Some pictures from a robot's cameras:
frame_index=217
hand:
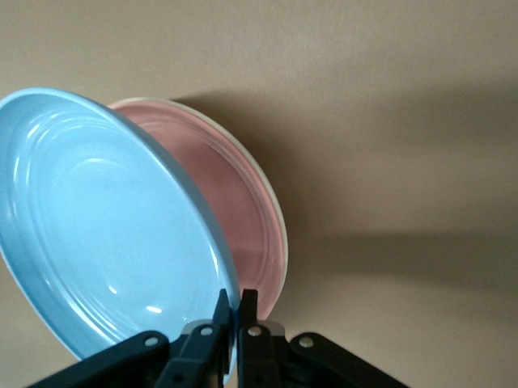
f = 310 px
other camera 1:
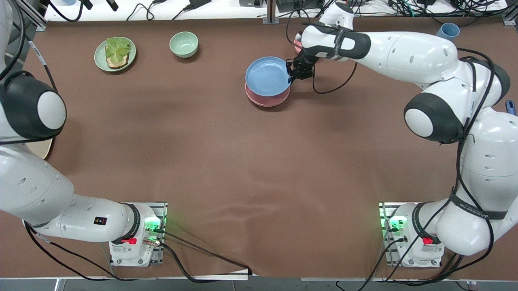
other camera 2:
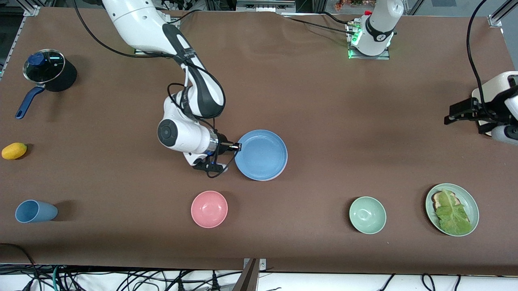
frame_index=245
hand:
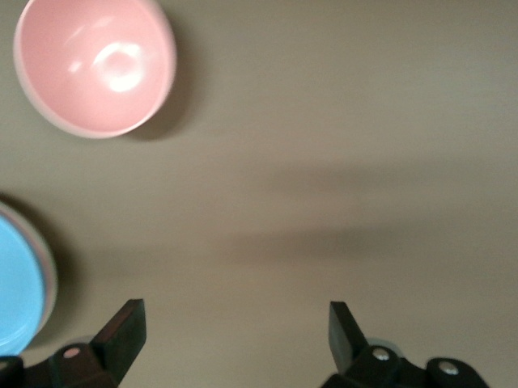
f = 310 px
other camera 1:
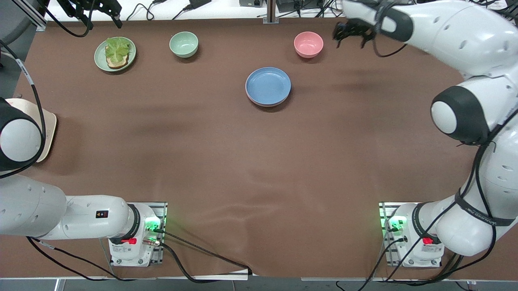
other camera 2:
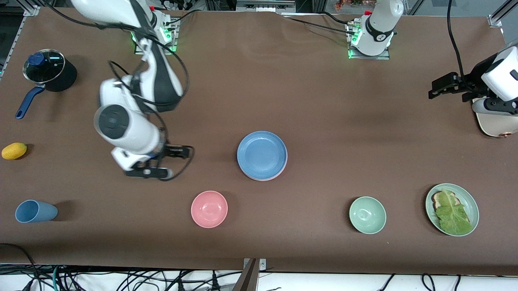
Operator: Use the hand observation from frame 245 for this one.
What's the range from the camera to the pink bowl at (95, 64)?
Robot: 0.324 metres
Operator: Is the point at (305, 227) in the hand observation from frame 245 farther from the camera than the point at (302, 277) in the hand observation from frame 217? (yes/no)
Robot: yes
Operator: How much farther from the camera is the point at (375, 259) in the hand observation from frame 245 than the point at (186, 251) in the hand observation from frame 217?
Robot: 0.203 metres
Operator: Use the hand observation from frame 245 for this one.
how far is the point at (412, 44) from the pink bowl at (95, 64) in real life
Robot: 0.335 metres
